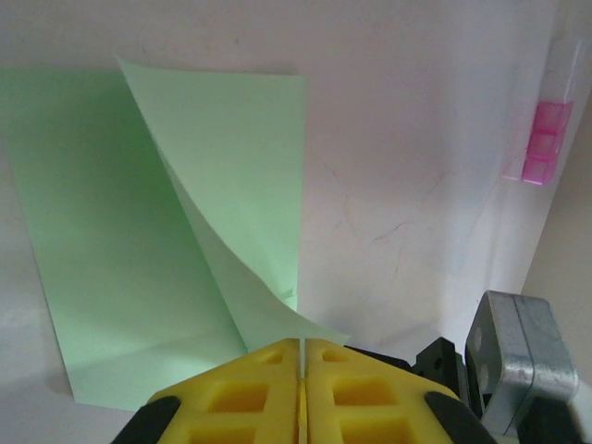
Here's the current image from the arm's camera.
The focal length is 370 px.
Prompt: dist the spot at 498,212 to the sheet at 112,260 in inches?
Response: 14.8 inches

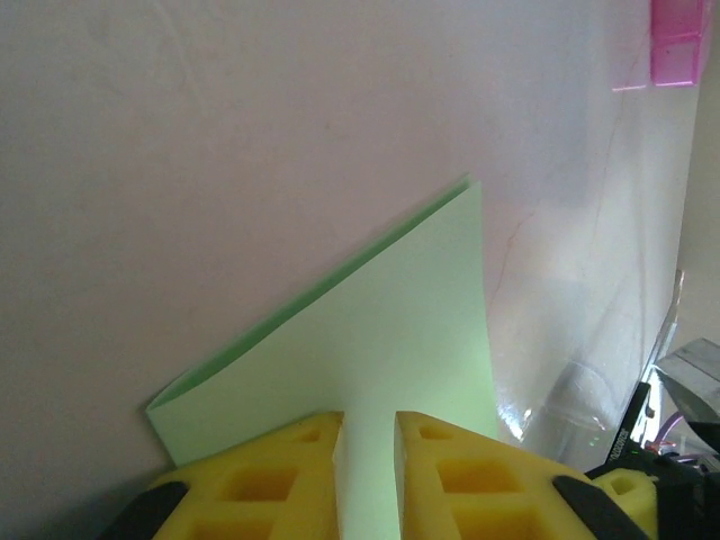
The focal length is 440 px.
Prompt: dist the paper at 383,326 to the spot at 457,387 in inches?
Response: 1.9 inches

